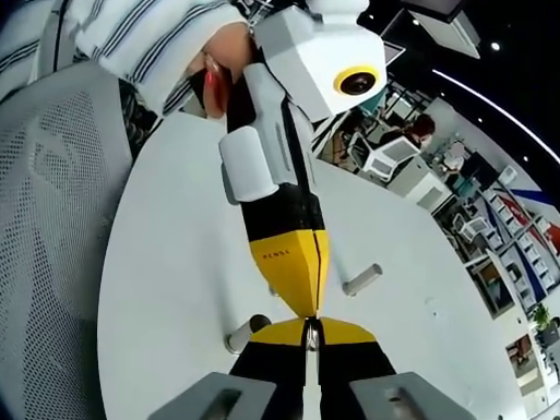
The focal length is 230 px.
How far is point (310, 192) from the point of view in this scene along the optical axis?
136mm

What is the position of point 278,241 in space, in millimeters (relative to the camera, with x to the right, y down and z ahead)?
(-1, 14, 101)

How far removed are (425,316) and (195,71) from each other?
0.535 metres

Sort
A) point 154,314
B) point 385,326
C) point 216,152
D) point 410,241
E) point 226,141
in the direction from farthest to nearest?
point 410,241 > point 216,152 > point 385,326 > point 154,314 > point 226,141

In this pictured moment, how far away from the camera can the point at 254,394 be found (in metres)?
0.046

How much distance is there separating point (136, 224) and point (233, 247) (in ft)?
0.406

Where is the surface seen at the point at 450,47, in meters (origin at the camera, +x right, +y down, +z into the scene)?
(2.442, -2.488, 2.062)

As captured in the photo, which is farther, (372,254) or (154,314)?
(372,254)

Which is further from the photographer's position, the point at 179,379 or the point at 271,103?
the point at 179,379

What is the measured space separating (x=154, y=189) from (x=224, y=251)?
129 millimetres

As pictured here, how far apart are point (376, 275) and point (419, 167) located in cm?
337.1

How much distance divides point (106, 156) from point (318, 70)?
26.8cm

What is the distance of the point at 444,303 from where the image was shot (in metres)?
0.450

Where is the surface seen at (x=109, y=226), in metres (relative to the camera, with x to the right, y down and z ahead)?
(-0.216, 0.019, 0.232)

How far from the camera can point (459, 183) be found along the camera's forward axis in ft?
9.989

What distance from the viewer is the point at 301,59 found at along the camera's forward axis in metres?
0.095

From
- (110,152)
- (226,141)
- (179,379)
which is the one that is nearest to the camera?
(226,141)

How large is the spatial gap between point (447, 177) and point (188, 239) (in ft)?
14.864

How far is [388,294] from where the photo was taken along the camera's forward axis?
0.368 metres

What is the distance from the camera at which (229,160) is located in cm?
9.9

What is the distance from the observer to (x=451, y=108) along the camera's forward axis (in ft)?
14.195

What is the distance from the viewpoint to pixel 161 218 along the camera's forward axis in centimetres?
25.5

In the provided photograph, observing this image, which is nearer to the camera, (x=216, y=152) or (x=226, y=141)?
(x=226, y=141)
